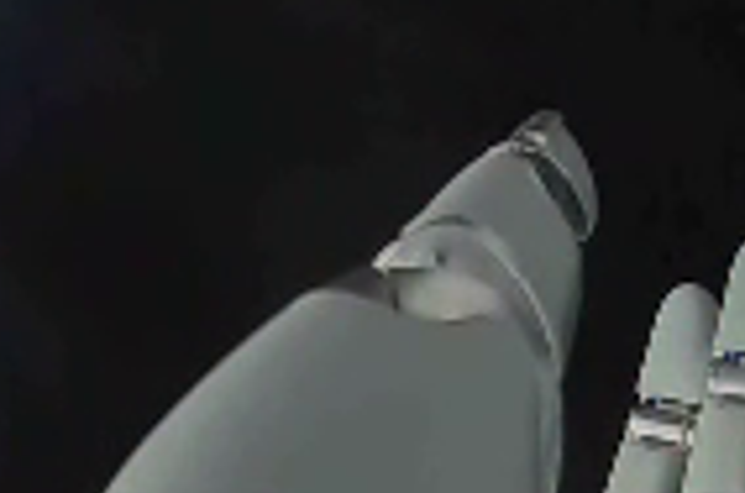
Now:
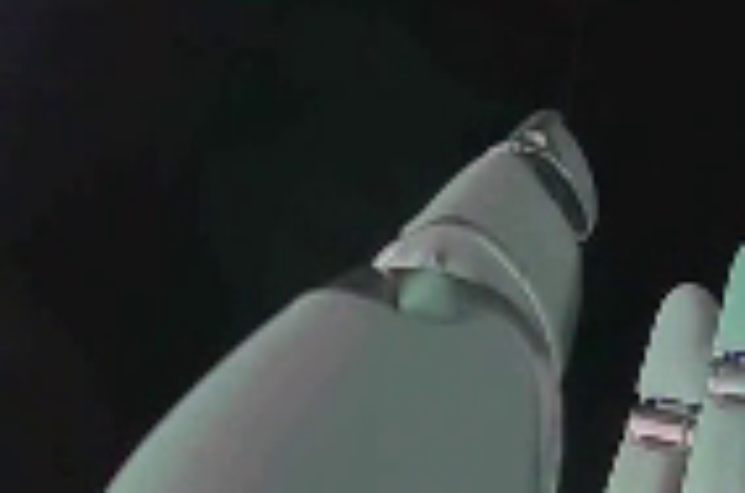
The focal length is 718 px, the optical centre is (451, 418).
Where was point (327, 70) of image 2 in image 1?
[328, 38]
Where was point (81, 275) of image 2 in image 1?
[84, 243]
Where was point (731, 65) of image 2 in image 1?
[728, 33]
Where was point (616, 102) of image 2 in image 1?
[614, 68]
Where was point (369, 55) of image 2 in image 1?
[370, 22]
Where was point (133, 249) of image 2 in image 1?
[136, 216]
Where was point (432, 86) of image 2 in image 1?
[433, 53]
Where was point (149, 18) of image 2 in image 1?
out of view
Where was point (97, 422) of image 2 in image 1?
[101, 388]
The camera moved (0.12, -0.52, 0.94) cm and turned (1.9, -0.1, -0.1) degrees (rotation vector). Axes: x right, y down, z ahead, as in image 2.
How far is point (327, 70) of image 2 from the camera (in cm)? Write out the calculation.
In image 1: (328, 38)
Lens distortion: too large to triangulate
Depth by eye ≈ 65.1 cm
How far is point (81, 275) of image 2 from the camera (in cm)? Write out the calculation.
In image 1: (84, 243)
Lens distortion: too large to triangulate
Depth by eye ≈ 70.7 cm
